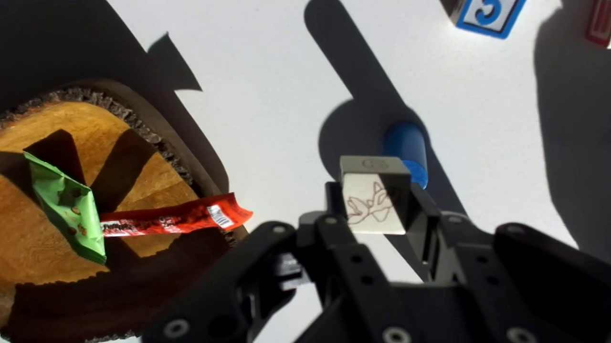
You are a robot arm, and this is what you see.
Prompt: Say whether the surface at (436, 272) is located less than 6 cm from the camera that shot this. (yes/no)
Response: No

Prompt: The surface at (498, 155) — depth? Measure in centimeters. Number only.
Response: 26.3

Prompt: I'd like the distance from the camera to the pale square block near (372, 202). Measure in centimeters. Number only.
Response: 15.9

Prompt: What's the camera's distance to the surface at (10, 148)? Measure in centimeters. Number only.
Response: 32.8

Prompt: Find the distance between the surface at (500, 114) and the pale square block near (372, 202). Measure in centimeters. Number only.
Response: 14.9

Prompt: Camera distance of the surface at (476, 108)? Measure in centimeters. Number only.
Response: 24.9

